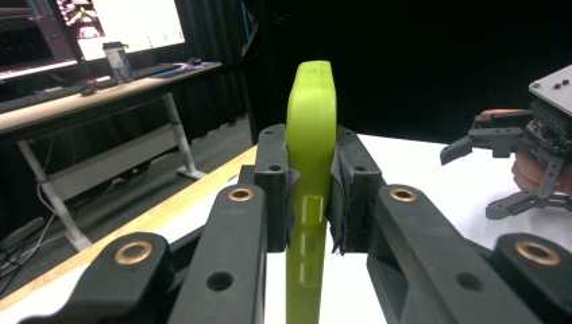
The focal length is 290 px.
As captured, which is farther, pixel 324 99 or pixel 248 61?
pixel 248 61

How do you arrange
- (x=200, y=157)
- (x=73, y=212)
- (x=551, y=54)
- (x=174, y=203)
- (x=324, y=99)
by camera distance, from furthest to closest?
(x=200, y=157) > (x=73, y=212) > (x=551, y=54) > (x=174, y=203) > (x=324, y=99)

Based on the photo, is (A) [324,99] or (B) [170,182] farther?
(B) [170,182]

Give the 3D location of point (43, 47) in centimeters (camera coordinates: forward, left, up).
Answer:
(130.9, 109.0, 51.5)

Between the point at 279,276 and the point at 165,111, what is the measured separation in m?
2.018

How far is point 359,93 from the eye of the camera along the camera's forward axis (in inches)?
50.02

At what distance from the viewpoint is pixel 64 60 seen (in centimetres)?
137.1

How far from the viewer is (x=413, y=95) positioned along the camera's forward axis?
3.601 feet

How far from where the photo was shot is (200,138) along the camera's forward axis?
254.6 centimetres

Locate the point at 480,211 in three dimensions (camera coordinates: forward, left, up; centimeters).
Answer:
(40.2, -27.0, -6.8)

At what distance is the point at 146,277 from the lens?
0.179 ft

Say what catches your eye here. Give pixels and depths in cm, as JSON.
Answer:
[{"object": "case", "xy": [310, 135], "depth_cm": 9.5}]

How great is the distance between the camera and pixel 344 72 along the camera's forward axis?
4.201 feet

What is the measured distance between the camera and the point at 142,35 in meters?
1.581

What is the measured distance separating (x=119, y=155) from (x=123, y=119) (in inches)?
13.37

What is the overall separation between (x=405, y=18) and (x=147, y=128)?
1.739m

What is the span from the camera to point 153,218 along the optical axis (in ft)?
1.708

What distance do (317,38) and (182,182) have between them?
1.247 m
